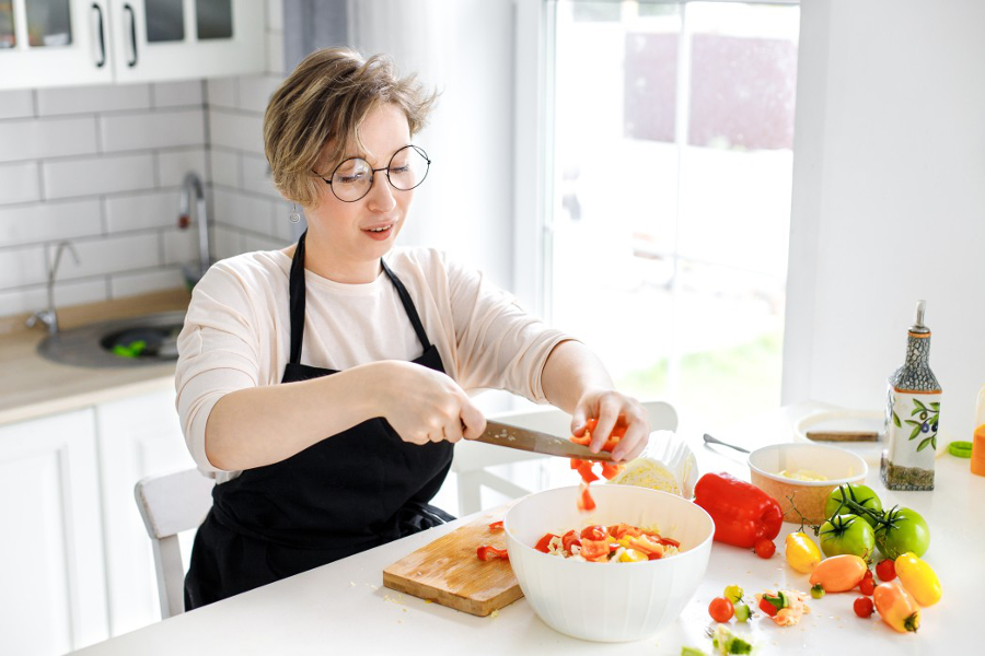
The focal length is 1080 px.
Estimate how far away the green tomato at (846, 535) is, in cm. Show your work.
Opposite edges: (818, 537), (874, 537)
Actual size ≈ 7.2 cm
Size in pixels = 874 − 818 = 56 px
Depth = focal length × actual size ÷ size in pixels = 1080 × 7.2 ÷ 56 = 138.9 cm
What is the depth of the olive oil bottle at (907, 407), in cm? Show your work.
Opposite edges: (921, 300), (903, 490)
Actual size ≈ 27.9 cm
Size in pixels = √((921 − 903)² + (490 − 300)²) = 191 px
Depth = focal length × actual size ÷ size in pixels = 1080 × 27.9 ÷ 191 = 157.8 cm
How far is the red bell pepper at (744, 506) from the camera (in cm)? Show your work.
Opposite edges: (695, 503), (778, 503)
Actual size ≈ 11.1 cm
Size in pixels = 778 − 695 = 83 px
Depth = focal length × actual size ÷ size in pixels = 1080 × 11.1 ÷ 83 = 144.4 cm
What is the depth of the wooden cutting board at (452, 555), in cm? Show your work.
Opposite edges: (382, 577), (508, 508)
Actual size ≈ 17.9 cm
Size in pixels = √((508 − 382)² + (577 − 508)²) = 144 px
Depth = focal length × actual size ÷ size in pixels = 1080 × 17.9 ÷ 144 = 134.2 cm
